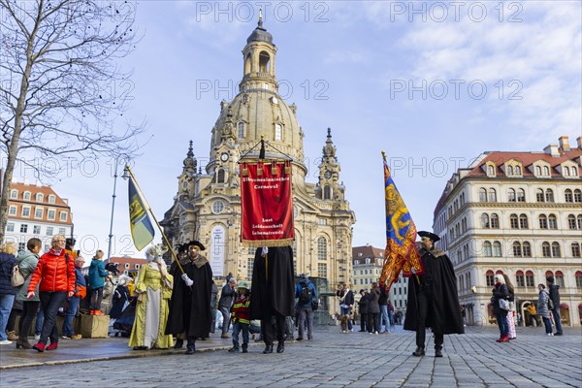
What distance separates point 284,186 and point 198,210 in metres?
60.1

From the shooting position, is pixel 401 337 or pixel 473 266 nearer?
pixel 401 337

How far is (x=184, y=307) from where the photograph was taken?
31.8 feet

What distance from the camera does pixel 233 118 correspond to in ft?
255

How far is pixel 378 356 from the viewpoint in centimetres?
893

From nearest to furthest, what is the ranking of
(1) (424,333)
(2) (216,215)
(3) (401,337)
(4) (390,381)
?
(4) (390,381), (1) (424,333), (3) (401,337), (2) (216,215)

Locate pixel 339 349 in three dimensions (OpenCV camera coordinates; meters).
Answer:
(1.00, 3.18, 10.75)

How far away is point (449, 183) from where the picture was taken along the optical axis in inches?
2564

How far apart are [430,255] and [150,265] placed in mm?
5258

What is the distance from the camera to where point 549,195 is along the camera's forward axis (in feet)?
177

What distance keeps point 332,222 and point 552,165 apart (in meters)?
28.7

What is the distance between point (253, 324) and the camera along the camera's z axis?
1443 centimetres

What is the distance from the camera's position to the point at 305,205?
69.3 metres

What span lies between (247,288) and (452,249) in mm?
56252

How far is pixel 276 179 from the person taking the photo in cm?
984

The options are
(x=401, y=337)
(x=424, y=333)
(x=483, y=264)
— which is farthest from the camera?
(x=483, y=264)

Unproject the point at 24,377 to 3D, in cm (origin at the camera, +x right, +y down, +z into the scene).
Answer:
(-281, 194, 555)

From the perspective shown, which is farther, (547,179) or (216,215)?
(216,215)

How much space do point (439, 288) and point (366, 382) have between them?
182 inches

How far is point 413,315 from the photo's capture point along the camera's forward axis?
940 centimetres

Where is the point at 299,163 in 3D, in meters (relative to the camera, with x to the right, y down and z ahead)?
(1.20, -4.44, 76.56)

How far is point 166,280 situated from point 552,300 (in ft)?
48.0

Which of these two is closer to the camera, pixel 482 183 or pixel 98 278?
pixel 98 278
